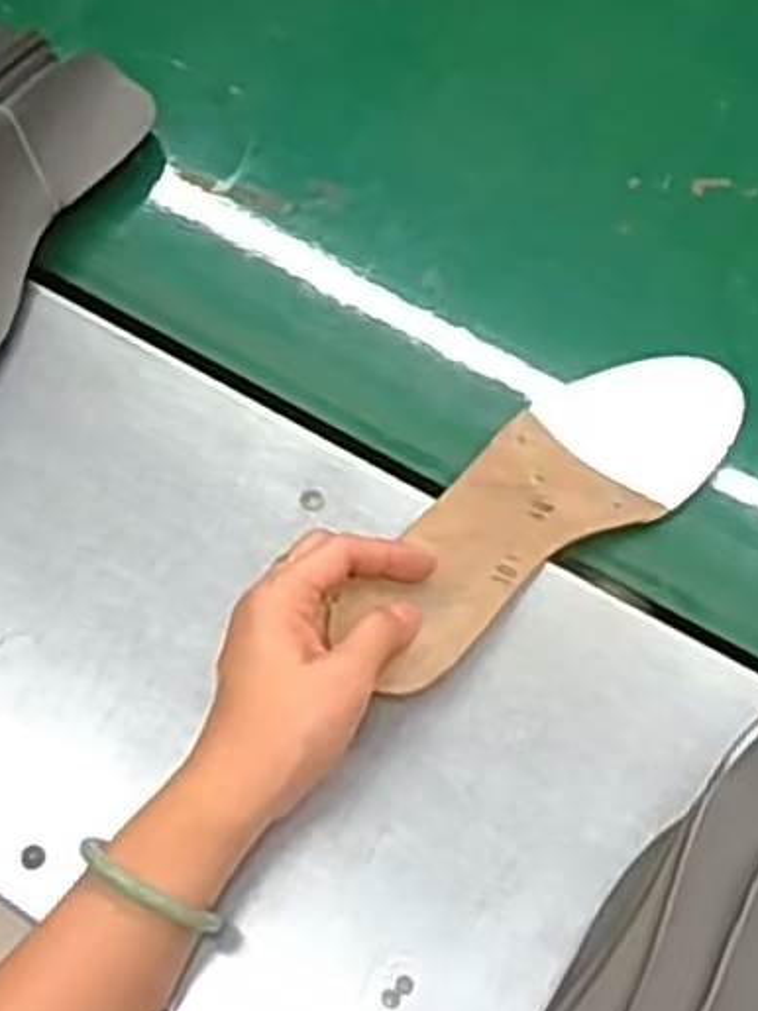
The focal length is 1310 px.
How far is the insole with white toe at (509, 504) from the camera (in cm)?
60.7
